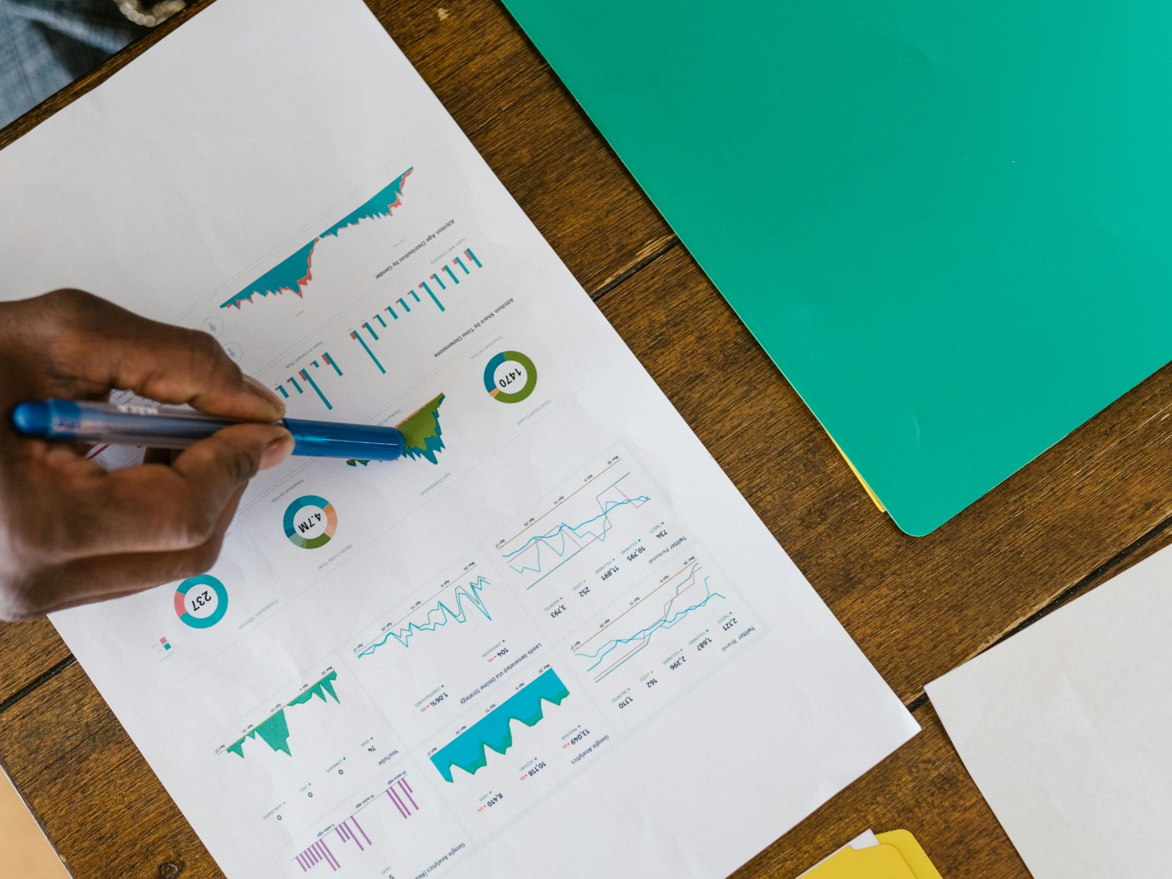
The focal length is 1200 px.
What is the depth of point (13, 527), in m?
0.340
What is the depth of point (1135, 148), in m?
0.423
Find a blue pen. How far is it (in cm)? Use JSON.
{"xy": [191, 427], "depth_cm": 36.5}
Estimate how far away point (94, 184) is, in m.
0.434
